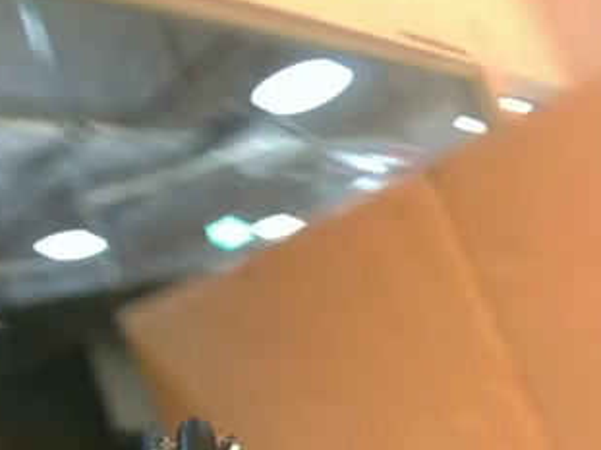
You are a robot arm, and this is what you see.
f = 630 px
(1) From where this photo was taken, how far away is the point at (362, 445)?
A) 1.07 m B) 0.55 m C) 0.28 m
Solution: B)
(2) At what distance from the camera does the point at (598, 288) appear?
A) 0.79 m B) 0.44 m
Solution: B)
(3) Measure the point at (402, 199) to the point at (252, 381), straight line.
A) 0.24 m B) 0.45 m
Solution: A)
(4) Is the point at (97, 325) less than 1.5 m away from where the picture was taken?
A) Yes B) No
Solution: A)
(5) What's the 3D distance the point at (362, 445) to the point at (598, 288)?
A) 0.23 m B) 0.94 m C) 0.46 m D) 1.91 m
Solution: A)
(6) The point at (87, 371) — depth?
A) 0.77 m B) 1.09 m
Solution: A)
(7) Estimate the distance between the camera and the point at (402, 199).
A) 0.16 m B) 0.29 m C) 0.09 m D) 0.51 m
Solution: D)
